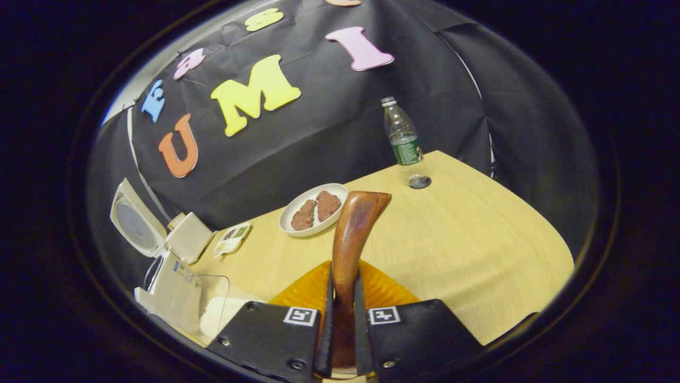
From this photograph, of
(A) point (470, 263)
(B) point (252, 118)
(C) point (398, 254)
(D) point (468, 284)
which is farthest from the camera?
(B) point (252, 118)

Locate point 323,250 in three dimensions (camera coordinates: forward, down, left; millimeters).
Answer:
(301, 118, 32)

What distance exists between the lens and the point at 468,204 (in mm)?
243

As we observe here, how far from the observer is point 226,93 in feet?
1.479

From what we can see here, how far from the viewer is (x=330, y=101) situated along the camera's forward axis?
1.619 feet

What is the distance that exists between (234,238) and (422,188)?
0.579 meters

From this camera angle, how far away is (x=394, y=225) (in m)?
0.287

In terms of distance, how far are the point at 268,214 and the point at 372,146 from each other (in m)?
0.460

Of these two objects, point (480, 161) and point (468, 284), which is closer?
point (468, 284)

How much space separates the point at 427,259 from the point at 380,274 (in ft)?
0.415

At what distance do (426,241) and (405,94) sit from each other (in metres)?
0.556

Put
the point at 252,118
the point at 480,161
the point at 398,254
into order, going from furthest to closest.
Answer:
the point at 480,161
the point at 252,118
the point at 398,254

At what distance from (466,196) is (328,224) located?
0.290 metres

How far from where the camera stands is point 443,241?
0.692ft

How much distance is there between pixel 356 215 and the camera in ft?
0.333

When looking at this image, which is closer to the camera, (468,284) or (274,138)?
(468,284)

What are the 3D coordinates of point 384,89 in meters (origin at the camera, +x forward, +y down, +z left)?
(0.469, -0.412, -0.150)

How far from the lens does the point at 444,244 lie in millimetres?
205

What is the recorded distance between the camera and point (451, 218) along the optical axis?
23.8 centimetres

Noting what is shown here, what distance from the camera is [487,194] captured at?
23.4 cm

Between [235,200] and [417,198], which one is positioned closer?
[417,198]

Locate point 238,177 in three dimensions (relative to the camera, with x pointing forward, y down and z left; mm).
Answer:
(603, -80, 419)

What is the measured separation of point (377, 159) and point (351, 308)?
572mm
